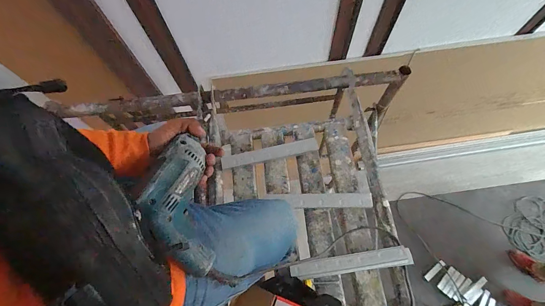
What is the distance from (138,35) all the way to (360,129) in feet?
3.527

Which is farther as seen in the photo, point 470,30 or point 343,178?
point 470,30

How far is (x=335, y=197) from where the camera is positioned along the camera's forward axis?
0.733 meters

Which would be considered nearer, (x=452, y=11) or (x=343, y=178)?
(x=343, y=178)

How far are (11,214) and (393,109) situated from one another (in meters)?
2.073

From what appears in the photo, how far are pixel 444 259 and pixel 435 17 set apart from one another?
1.731 metres

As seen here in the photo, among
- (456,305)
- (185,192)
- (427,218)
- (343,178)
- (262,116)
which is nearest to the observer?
(185,192)

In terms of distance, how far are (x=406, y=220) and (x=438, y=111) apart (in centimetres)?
90.1

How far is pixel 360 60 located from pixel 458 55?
1.995 feet

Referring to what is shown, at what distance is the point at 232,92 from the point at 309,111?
308 mm

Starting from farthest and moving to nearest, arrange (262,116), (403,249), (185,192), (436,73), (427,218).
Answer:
(427,218) → (436,73) → (262,116) → (403,249) → (185,192)

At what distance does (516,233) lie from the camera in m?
2.171

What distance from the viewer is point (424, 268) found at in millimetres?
2105

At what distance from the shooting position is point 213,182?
2.602ft

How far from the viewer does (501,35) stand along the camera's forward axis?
4.947 ft

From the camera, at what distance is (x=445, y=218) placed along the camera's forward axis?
225.7 cm

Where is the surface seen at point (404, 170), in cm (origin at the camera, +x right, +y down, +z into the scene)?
(113.7, 14.7, 240.1)

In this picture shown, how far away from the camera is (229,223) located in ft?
1.714

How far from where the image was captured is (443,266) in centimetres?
208.7

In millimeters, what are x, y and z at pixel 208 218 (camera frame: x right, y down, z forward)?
(-119, 122, 517)

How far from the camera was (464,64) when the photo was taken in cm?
167.2

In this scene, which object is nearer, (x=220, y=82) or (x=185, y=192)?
(x=185, y=192)

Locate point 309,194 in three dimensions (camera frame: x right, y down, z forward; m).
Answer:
(0.099, 0.110, 0.743)
